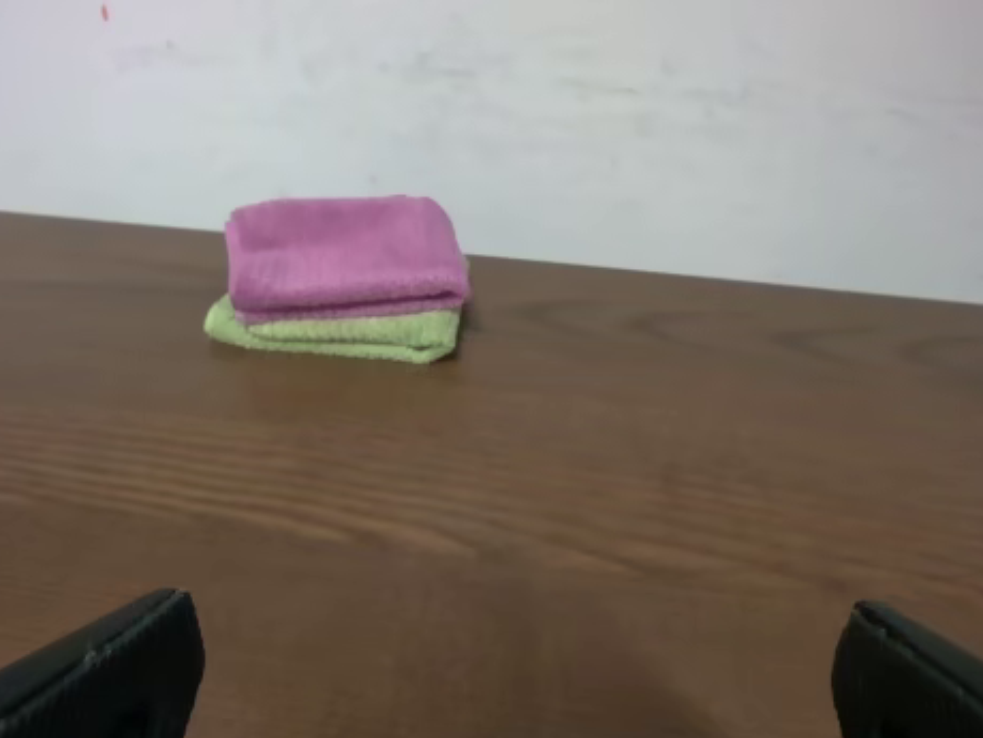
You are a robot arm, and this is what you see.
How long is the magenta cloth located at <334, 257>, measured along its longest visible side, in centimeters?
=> about 15cm
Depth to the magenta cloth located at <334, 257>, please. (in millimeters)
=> about 467mm
